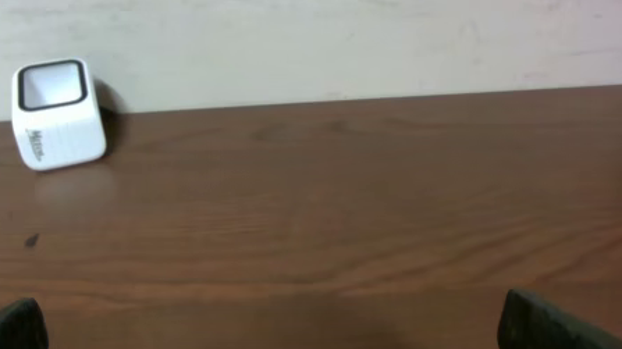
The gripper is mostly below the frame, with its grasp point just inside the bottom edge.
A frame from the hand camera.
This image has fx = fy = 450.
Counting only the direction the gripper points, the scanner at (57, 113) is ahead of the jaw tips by 37 centimeters.
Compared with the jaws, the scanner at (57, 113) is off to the left.
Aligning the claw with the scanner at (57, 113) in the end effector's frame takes 21 centimeters to the left and 7 centimeters down.
